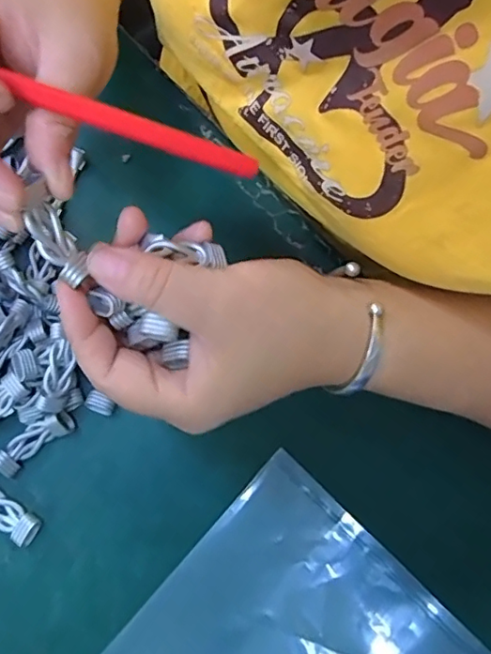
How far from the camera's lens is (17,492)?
28.6cm

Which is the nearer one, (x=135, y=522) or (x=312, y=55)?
(x=312, y=55)

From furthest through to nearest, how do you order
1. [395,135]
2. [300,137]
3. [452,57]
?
[300,137] > [395,135] > [452,57]

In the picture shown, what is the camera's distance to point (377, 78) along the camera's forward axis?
186 mm

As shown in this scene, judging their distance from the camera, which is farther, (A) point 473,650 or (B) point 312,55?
(A) point 473,650

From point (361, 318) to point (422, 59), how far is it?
0.096 metres

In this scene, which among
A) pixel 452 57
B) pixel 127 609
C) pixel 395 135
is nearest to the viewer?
pixel 452 57

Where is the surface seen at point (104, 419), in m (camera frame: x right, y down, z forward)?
(-0.078, 0.049, 0.294)

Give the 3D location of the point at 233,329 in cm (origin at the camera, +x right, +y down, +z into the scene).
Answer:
(-0.5, 0.0, 19.5)

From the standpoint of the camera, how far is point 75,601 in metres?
0.286

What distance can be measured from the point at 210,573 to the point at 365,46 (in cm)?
26.1

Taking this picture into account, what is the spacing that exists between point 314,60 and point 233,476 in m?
0.213

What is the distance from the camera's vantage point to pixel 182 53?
0.796 ft

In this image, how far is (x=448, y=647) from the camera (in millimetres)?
292

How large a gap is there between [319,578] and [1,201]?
0.240 metres

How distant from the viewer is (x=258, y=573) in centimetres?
29.9

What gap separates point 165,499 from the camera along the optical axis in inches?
11.67

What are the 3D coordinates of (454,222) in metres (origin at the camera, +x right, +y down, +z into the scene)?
(0.069, -0.037, 0.188)

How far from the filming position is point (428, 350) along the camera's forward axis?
22.5cm

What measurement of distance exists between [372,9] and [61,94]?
0.112 metres

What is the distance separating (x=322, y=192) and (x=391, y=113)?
0.162ft

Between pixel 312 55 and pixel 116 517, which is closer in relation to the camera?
pixel 312 55

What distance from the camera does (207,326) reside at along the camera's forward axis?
19.6cm
